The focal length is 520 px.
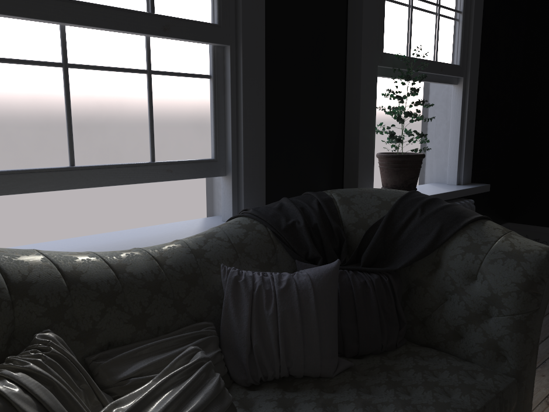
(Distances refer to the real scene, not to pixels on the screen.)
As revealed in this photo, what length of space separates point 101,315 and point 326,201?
4.19 ft

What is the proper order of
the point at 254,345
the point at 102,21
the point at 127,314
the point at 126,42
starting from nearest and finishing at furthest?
1. the point at 127,314
2. the point at 254,345
3. the point at 102,21
4. the point at 126,42

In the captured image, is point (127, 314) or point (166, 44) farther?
point (166, 44)

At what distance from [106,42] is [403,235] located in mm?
1693

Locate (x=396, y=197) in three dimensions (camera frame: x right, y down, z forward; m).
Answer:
(0.62, -0.04, 2.64)

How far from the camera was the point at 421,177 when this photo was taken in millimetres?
5293

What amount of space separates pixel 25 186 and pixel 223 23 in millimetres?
1339

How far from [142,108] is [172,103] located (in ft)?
0.60

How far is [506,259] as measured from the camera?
2.27m

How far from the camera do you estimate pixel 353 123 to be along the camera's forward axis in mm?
3763

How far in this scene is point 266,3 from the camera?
3161mm

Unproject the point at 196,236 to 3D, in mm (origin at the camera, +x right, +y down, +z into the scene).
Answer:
(-358, 140, 2367)

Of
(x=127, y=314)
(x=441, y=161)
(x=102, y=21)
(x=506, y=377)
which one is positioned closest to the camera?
(x=127, y=314)

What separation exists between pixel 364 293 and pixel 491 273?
0.56m

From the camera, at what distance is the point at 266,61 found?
3.21 metres

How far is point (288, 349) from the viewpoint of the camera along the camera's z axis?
2043 mm

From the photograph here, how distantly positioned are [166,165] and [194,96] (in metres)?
0.42

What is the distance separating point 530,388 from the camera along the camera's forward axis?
2.24 meters

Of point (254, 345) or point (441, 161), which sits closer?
point (254, 345)

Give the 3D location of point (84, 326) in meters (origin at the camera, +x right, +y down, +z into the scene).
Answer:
(-0.66, 0.42, 1.78)

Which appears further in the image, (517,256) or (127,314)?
(517,256)

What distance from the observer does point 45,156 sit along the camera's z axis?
2297 mm

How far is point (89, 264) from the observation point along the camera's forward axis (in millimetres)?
1911
